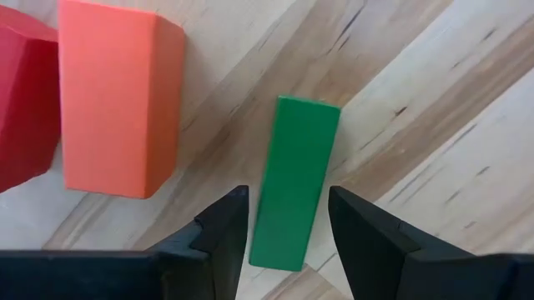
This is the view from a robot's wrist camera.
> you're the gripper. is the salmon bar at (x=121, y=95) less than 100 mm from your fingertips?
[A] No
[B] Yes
B
